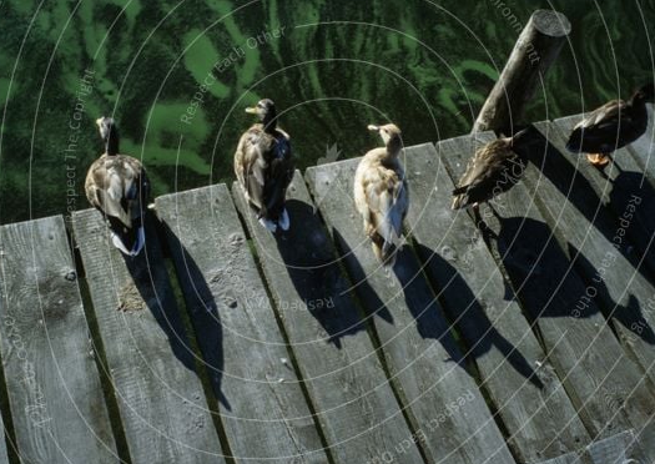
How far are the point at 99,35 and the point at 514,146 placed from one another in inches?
162

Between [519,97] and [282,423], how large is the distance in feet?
10.4

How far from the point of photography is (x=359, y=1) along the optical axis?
25.0ft

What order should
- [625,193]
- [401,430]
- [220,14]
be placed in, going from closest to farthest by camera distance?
[401,430], [625,193], [220,14]

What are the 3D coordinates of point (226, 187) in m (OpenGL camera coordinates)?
(-0.70, 0.31, -5.23)

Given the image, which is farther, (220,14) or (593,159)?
(220,14)

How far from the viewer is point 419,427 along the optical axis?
4.59 m

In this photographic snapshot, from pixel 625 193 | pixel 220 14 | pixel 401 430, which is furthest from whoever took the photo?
pixel 220 14

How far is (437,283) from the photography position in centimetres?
506

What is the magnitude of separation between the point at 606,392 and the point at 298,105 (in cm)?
369

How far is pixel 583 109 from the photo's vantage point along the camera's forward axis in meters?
7.18

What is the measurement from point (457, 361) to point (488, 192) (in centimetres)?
115

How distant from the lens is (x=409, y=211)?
209 inches

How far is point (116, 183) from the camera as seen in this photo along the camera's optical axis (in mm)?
4889

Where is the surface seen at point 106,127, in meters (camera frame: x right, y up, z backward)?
(-1.65, 0.78, -5.63)

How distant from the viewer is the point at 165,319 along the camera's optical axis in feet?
15.4

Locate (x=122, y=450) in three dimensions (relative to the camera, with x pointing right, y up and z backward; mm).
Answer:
(-1240, -1325, -4626)

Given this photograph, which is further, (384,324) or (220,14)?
(220,14)

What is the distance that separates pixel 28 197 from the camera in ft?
20.7

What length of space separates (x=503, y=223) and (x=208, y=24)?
12.0 ft

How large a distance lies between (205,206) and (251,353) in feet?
3.61

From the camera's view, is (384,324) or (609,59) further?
(609,59)

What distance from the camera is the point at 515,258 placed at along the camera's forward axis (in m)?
5.20
